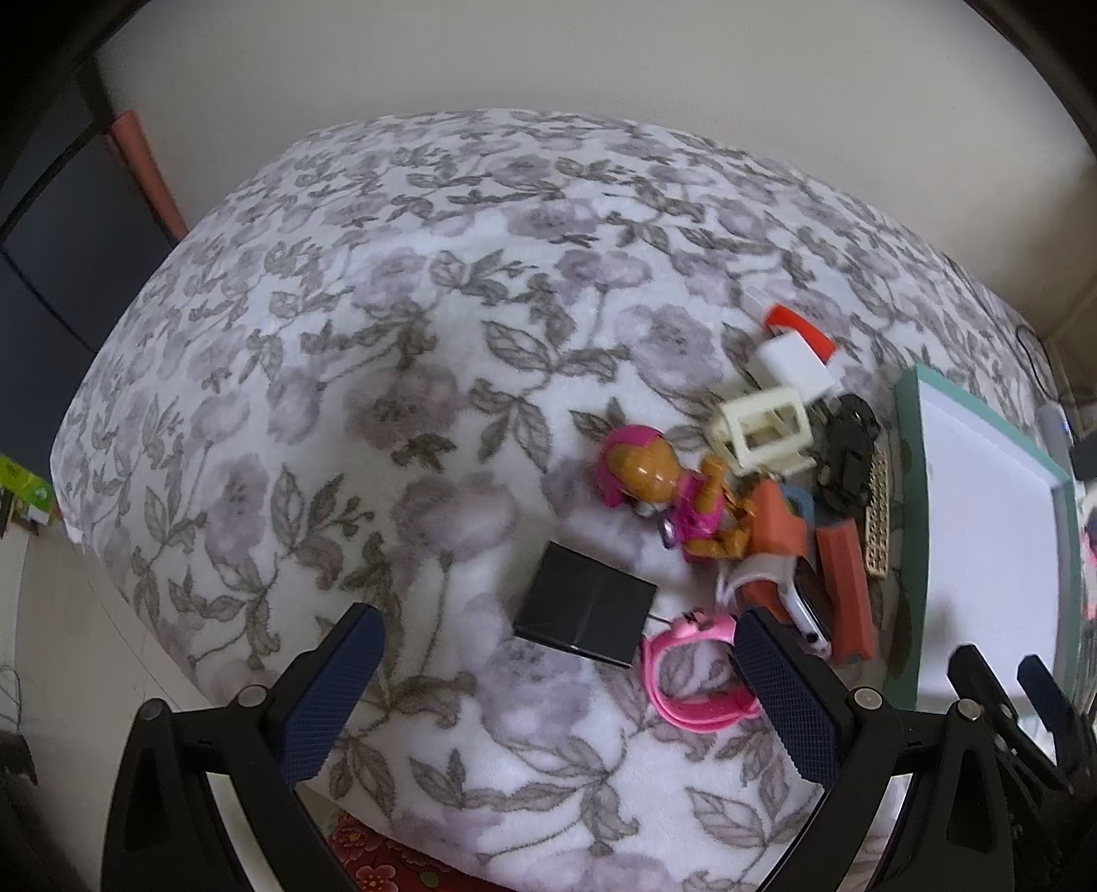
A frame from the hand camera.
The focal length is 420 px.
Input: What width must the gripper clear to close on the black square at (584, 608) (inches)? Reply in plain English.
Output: Looks like 1.9 inches.
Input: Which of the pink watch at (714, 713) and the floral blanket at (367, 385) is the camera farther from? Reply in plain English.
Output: That's the floral blanket.
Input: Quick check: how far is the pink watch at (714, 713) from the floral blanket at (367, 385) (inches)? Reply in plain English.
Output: Close to 10.2 inches.
